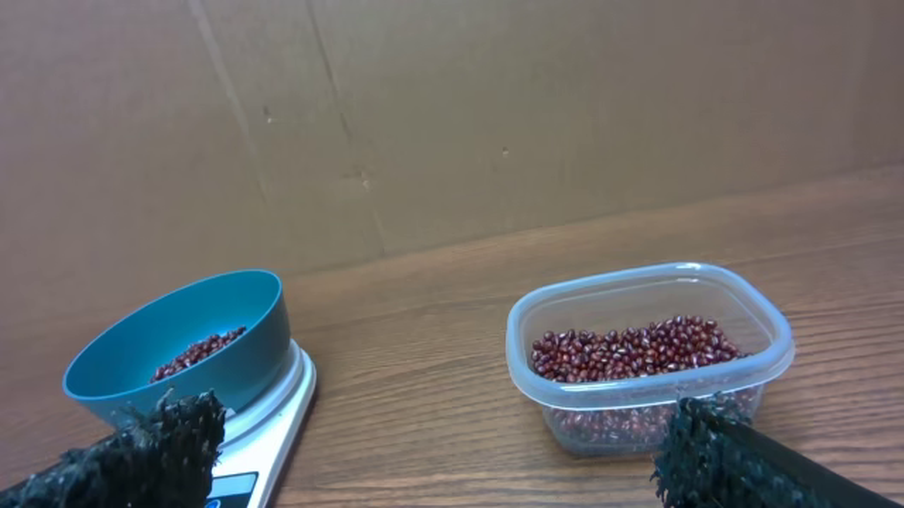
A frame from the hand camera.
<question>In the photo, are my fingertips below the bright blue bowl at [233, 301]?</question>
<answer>yes</answer>
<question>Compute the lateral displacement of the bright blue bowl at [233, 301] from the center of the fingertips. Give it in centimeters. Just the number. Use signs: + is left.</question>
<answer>+21.1</answer>
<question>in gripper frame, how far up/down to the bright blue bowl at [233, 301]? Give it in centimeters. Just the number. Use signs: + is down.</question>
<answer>+15.8</answer>
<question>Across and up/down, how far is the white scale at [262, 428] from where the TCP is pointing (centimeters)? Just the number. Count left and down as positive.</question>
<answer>[+14.5, +19.9]</answer>
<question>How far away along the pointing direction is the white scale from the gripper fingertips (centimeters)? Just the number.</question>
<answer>19.0</answer>
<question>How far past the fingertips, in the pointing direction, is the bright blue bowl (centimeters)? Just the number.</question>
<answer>31.2</answer>
